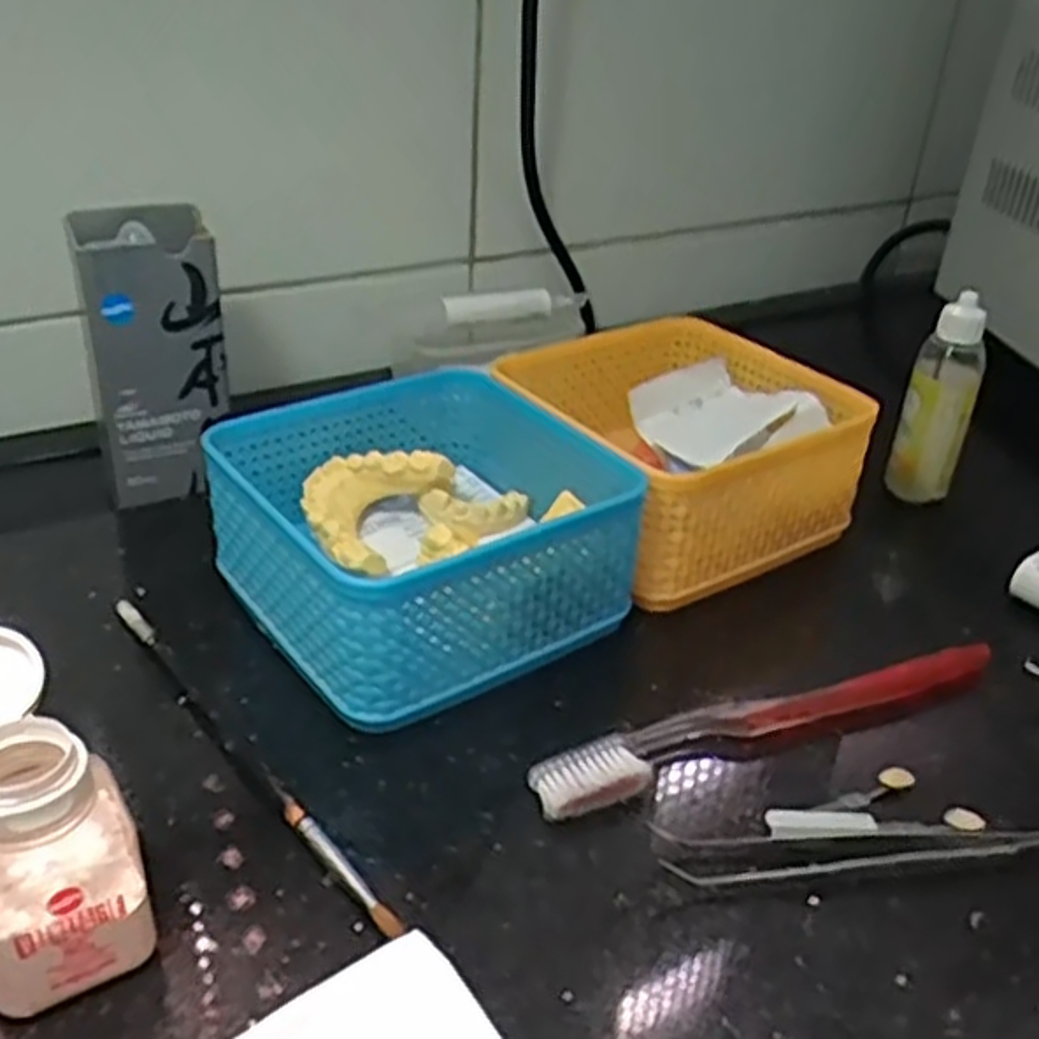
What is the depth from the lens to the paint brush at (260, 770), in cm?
34.6
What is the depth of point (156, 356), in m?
0.45
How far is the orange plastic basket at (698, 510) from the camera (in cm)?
47.9
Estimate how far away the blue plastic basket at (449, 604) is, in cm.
41.3
